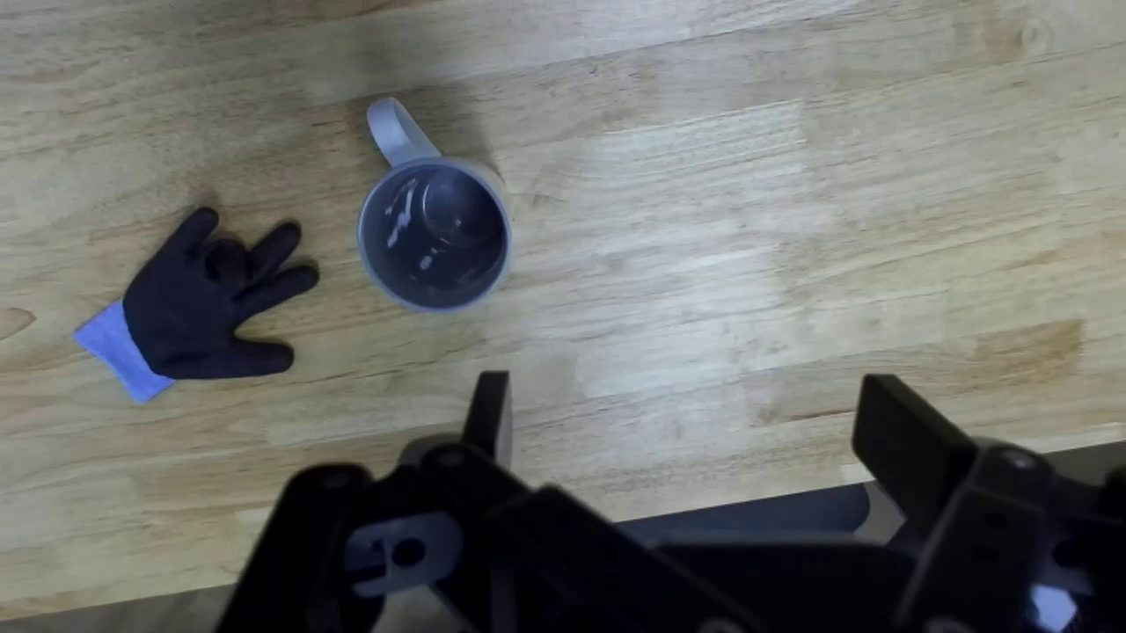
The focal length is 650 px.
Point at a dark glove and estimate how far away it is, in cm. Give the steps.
Pixel: (188, 309)
Opposite edges: (156, 254), (277, 371)
Size in the image = √((277 - 156)² + (371 - 254)²) = 168 px
Actual size ≈ 11.8 cm
Depth = focal length × actual size / size in the image = 650 × 11.8 / 168 = 45.7 cm
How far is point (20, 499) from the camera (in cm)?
54.1
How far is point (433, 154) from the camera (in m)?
0.404
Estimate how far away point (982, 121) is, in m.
0.465
